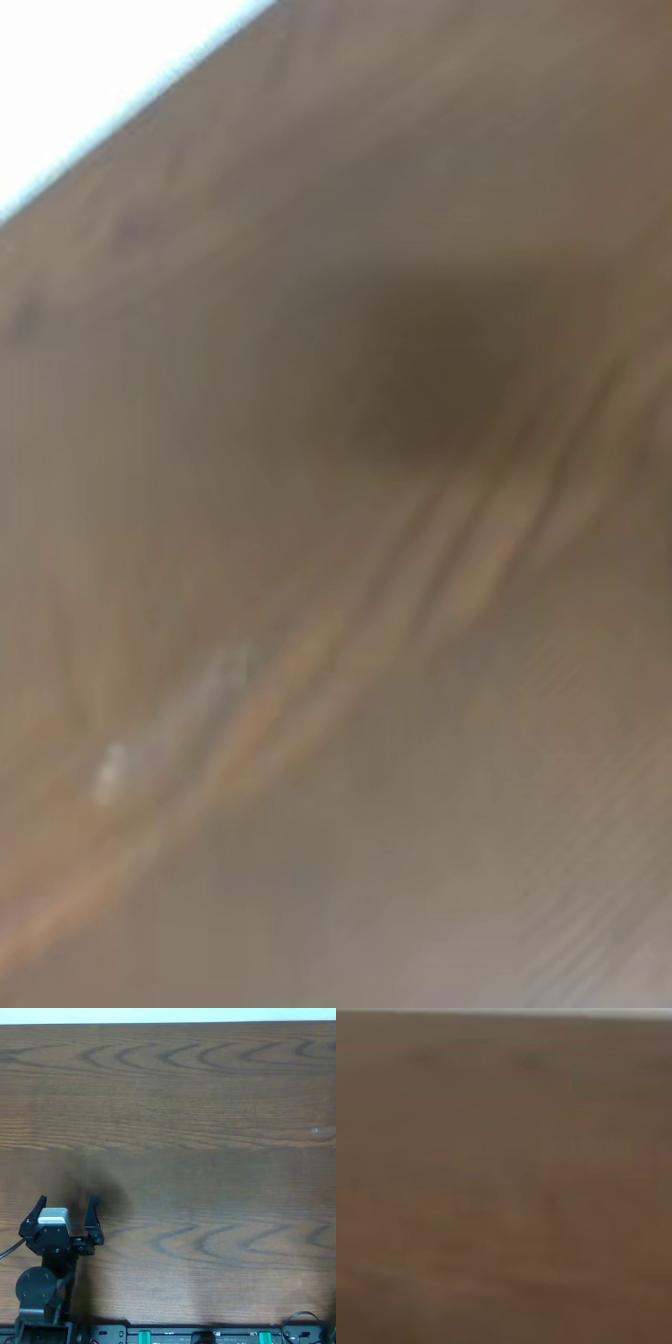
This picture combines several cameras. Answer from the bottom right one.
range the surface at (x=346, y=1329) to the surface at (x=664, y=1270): 0.162 m
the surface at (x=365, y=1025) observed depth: 0.564 m
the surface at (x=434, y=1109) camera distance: 0.458 m
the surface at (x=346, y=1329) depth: 0.302 m
